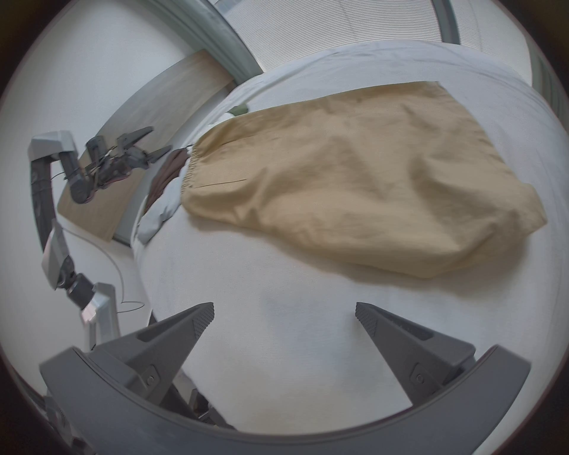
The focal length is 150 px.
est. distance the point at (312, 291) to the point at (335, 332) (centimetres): 3.7
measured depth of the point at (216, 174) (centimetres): 21.8
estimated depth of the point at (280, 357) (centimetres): 10.5
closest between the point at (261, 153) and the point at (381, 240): point at (381, 240)
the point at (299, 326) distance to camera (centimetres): 11.1
